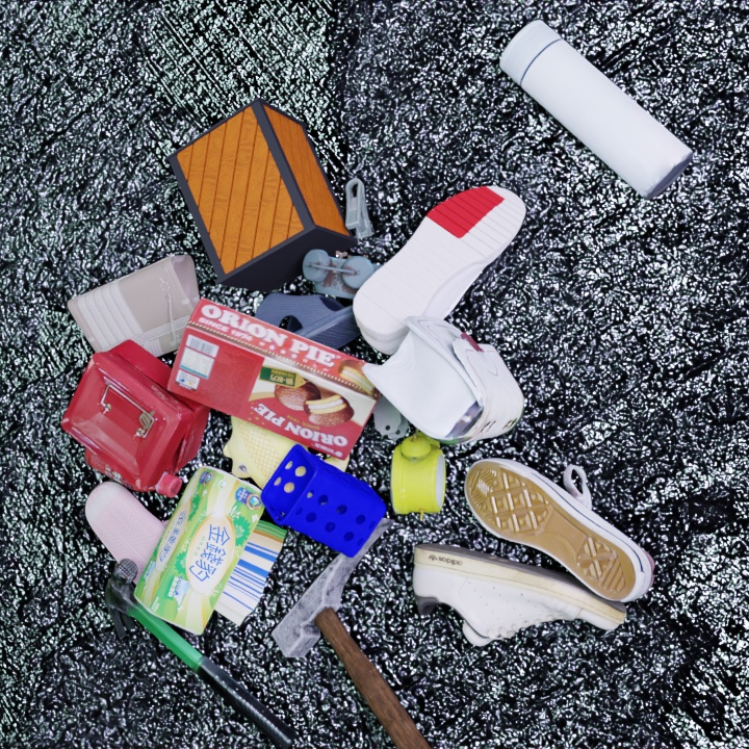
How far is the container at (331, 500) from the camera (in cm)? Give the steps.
Edge pixels: (271, 475), (372, 533)
Actual span parallel to the image plane ≈ 13.9 cm
Apparent span = sqrt((372 - 271)^2 + (533 - 475)^2) = 116 px
Focal length ≈ 950 px
Distance from the camera = focal length * actual span / apparent span = 950 * 13.9 / 116 = 113.8 cm
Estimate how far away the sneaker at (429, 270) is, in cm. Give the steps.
Edge pixels: (507, 189), (368, 342)
Actual span parallel to the image plane ≈ 24.0 cm
Apparent span = sqrt((507 - 368)^2 + (342 - 189)^2) = 207 px
Distance from the camera = focal length * actual span / apparent span = 950 * 24.0 / 207 = 110.1 cm
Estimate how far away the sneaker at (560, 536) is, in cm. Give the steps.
Edge pixels: (468, 469), (652, 576)
Actual span parallel to the image plane ≈ 23.5 cm
Apparent span = sqrt((652 - 468)^2 + (576 - 469)^2) = 213 px
Distance from the camera = focal length * actual span / apparent span = 950 * 23.5 / 213 = 104.8 cm
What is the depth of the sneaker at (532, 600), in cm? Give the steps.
Edge pixels: (414, 566), (625, 619)
Actual span parallel to the image plane ≈ 24.6 cm
Apparent span = sqrt((625 - 414)^2 + (619 - 566)^2) = 218 px
Distance from the camera = focal length * actual span / apparent span = 950 * 24.6 / 218 = 107.2 cm
